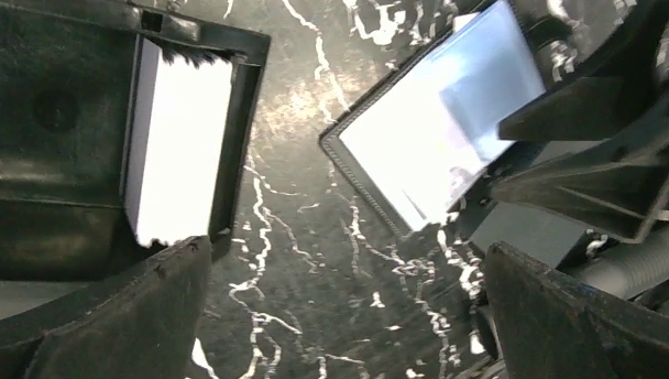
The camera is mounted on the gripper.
The actual distance between the surface at x=544, y=342 and the surface at x=200, y=358 is close to 0.27 m.
The estimated depth of the surface at x=274, y=354 from the camera is 0.35 m.
From the lens, the surface at x=544, y=342 is about 0.10 m away.
A straight line from the surface at x=98, y=309 to the surface at x=33, y=214 would be 0.19 m long.
The real-world distance between the surface at x=274, y=354 and the surface at x=269, y=4 is approximately 0.24 m.
Of the surface at x=269, y=4 and the surface at x=200, y=358, the camera is farther from the surface at x=200, y=358.
In this image, the depth of the surface at x=222, y=236 is roughly 0.25 m.
Comparing how far the surface at x=98, y=309 and the surface at x=33, y=214 are from the camera, the farther is the surface at x=33, y=214.
